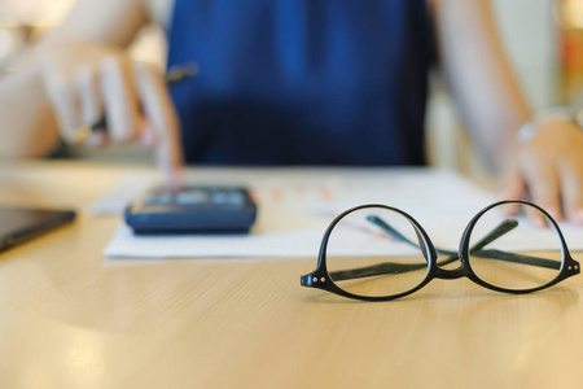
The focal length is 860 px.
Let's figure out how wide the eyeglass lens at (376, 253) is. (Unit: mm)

50

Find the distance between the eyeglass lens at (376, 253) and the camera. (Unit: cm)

49.0

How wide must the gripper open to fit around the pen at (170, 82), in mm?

10

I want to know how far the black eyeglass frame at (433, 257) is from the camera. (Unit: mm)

431

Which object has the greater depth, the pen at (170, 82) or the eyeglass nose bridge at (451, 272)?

pen

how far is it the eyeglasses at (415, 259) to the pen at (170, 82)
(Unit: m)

0.404

